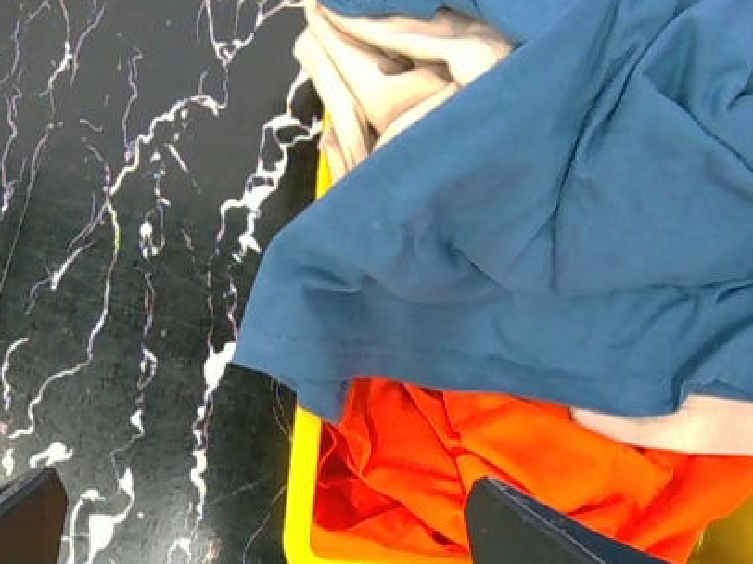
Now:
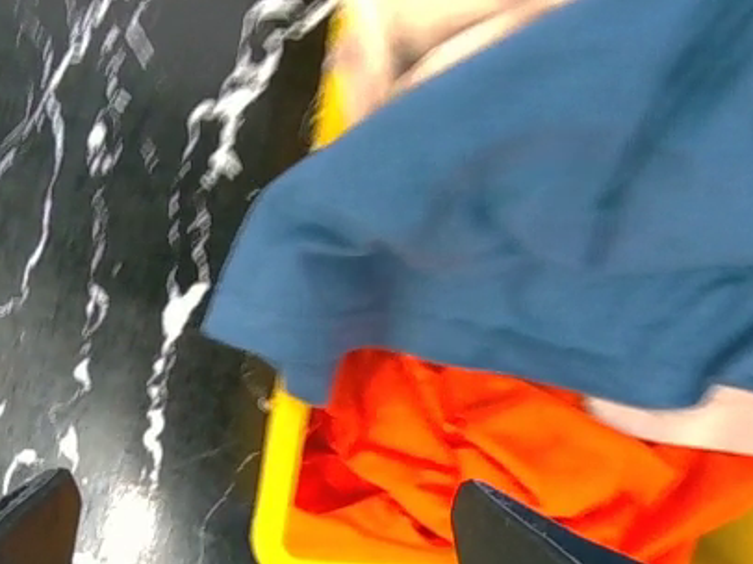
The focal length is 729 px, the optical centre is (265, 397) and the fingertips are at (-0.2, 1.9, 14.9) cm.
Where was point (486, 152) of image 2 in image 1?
[439, 193]
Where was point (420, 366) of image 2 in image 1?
[421, 392]
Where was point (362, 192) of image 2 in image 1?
[346, 233]
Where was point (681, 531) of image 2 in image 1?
[675, 528]
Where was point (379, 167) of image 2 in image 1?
[357, 213]
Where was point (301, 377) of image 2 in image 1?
[313, 393]
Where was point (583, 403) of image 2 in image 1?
[570, 415]
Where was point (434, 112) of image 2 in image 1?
[394, 163]
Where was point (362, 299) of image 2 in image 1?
[363, 333]
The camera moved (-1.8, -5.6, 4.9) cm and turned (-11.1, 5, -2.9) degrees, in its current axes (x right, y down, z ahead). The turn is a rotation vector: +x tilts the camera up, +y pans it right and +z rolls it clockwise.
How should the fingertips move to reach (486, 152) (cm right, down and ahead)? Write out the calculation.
In image 1: (439, 193)
Lens distortion: small
With the camera's turn undone = (439, 193) rotated by (11.1, -5, 2.9) degrees = (398, 44)
Disparity in y = 44 - 152 = -108 px
Pixels from centre = 44 - 397 = -353 px
Depth = (focal length * move down - pixels from centre * move ahead) / disparity = (729 * (-5.6) - (-353) * 4.9) / (-108) = (-4082.4 - (-1729.7)) / (-108) = -2352.7 / (-108) = 21.8 cm
Right of the camera = (x - centre x) * depth / focal length = (486 - 265) * 21.8 / 729 = 6.6 cm
Down from the camera = (y - centre y) * depth / focal length = (152 - 397) * 21.8 / 729 = -7.3 cm
Offset = (right, down, depth) - fingertips = (6.6, -7.3, 21.8) - (-0.2, 1.9, 14.9) = (6.8, -9.2, 6.9) cm
Would the fingertips close on that exact spot? no
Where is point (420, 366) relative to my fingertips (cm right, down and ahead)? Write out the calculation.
In image 1: (421, 392)
Lens distortion: small
With the camera's turn undone = (421, 392) rotated by (11.1, -5, 2.9) degrees = (361, 256)
Disparity in y = 256 - 366 = -110 px
Pixels from centre = 256 - 397 = -141 px
Depth = (focal length * move down - pixels from centre * move ahead) / disparity = (729 * (-5.6) - (-141) * 4.9) / (-110) = (-4082.4 - (-690.9)) / (-110) = -3391.5 / (-110) = 30.8 cm
Right of the camera = (x - centre x) * depth / focal length = (420 - 265) * 30.8 / 729 = 6.5 cm
Down from the camera = (y - centre y) * depth / focal length = (366 - 397) * 30.8 / 729 = -1.3 cm
Offset = (right, down, depth) - fingertips = (6.5, -1.3, 30.8) - (-0.2, 1.9, 14.9) = (6.7, -3.2, 15.9) cm
Would the fingertips close on that exact spot? no
